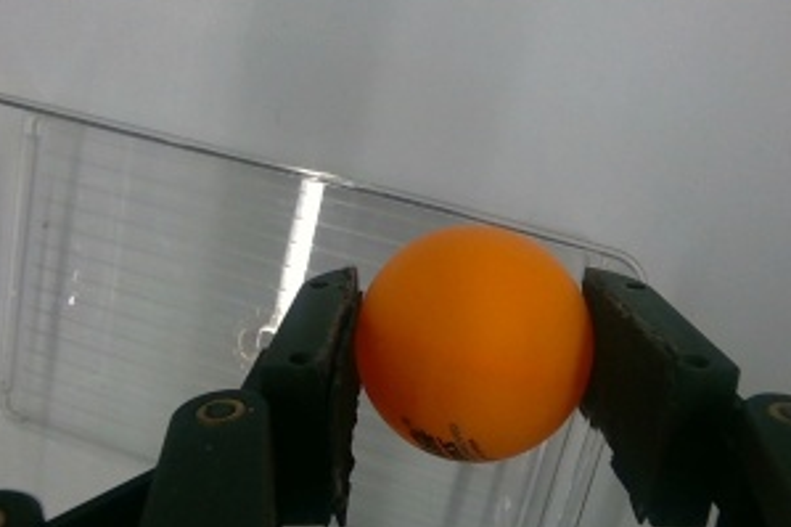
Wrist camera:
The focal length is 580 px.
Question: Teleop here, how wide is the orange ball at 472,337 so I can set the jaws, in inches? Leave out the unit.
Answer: 1.4

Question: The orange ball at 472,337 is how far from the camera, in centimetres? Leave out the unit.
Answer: 7.6

